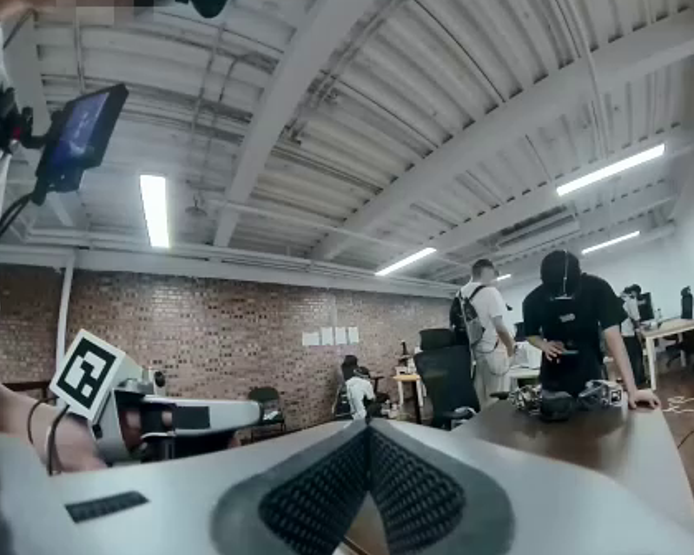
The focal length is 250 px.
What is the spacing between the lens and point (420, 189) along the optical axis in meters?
2.442

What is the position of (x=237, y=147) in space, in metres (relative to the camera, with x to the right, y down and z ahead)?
(-1.013, -1.199, 2.110)

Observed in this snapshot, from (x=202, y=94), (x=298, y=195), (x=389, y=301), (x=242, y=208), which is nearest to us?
(x=202, y=94)

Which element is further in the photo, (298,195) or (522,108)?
(298,195)

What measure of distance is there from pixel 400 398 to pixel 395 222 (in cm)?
332.4

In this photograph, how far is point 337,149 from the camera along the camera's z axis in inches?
89.91

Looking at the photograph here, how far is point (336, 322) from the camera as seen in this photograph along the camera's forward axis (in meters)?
4.460

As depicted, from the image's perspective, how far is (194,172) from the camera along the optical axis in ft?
7.533

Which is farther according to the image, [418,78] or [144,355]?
[144,355]

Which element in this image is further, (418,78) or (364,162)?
(364,162)

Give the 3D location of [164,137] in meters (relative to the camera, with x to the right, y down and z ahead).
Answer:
(-1.595, -1.238, 1.810)

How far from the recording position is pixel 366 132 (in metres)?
2.111

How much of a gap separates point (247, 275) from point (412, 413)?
3.509m

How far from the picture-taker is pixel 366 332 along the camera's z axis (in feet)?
15.536

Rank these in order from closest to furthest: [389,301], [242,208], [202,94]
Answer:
[202,94] → [242,208] → [389,301]

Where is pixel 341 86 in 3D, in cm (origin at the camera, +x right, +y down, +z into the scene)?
(-6.3, -143.3, 165.5)

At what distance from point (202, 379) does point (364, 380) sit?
2.234 meters

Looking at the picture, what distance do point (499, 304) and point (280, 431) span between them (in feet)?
10.849

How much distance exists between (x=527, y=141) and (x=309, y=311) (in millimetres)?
3874

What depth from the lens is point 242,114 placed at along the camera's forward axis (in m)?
1.772

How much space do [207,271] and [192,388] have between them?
165.0cm

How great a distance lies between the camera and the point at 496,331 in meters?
1.879

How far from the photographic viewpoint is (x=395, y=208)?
109.44 inches
